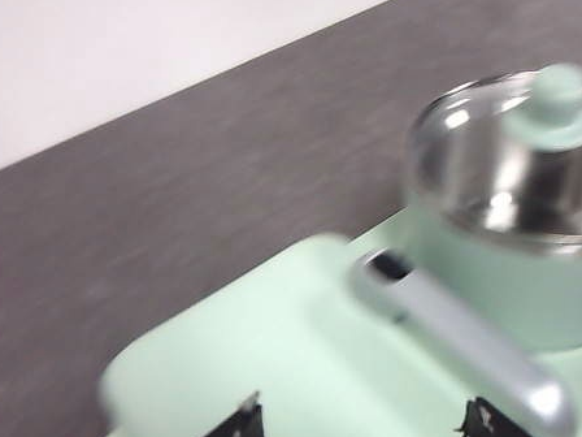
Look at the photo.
Prompt: How far is the lid from me, looking through this camera? Use cm. Just the number.
Response: 32.5

Prompt: Horizontal and vertical move so the jaws point at the lid? Use cm. Just the number. Count right and up as positive.
Response: (9.7, 1.8)

